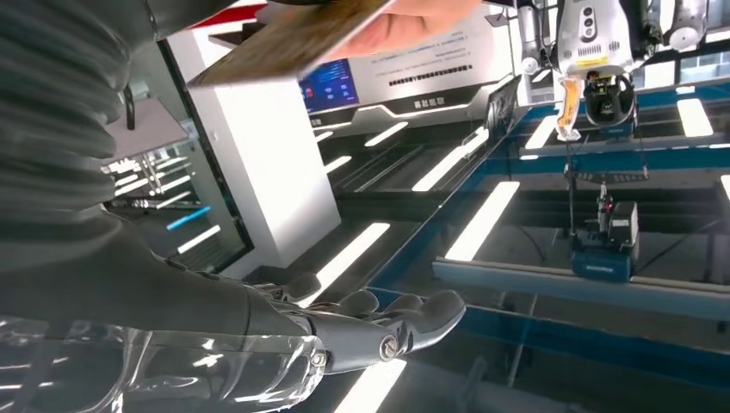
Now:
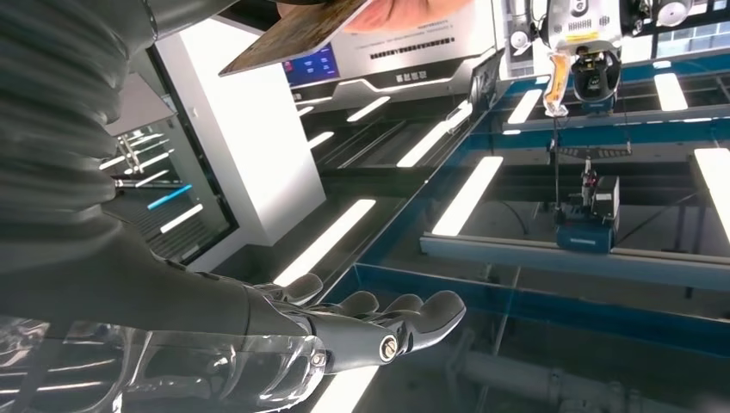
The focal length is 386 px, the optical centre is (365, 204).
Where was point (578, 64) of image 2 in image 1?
[589, 89]
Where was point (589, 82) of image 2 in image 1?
[602, 106]
